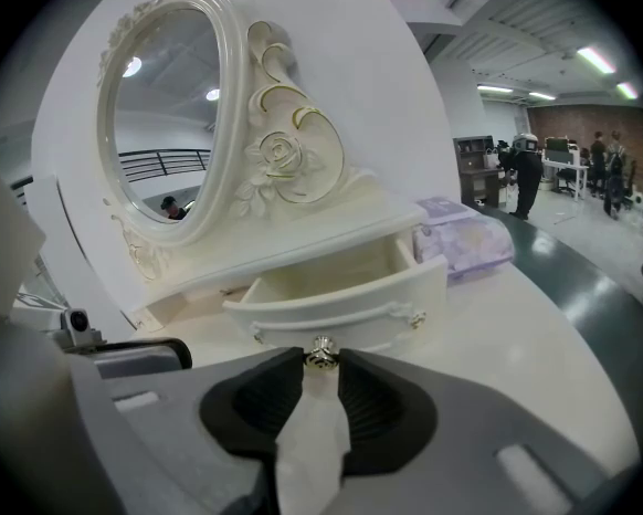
1. Tell me how far it is between the surface at (238,142) and the lavender patterned packet at (462,241). Roughly is fine.
31 cm
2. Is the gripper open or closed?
The gripper's jaws are nearly closed, pinching around a small ornate knob.
3. How far does the surface at (356,334) sit from the surface at (312,409)? Roughly is fine.
7 cm
4. Estimate how far from the lens the surface at (227,136) is. Roughly is fine.
20 cm
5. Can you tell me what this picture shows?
A gripper holds the knob of an open drawer on an ornate white vanity with an oval mirror, in a large room where people are standing in the background.
6. What's the depth to the surface at (251,155)? Roughly is fine.
22 cm
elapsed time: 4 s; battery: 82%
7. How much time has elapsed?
4 seconds
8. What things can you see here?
A white vanity with an oval mirror and a drawer, a purple patterned packet, a gripper, and people and desks in the background.
